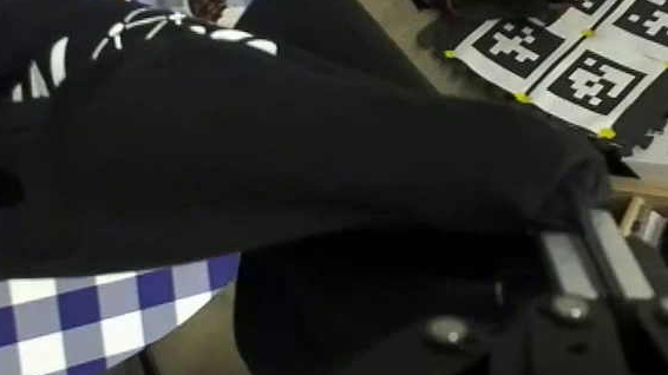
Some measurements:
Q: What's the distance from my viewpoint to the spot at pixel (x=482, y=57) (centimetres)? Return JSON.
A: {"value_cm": 212.9}
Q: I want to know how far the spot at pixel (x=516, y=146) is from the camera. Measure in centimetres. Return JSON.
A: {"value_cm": 16.8}
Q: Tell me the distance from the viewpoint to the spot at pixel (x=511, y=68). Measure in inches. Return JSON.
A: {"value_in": 80.5}
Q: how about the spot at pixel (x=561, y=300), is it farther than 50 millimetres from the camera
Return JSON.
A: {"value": true}
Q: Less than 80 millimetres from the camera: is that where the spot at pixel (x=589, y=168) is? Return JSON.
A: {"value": false}
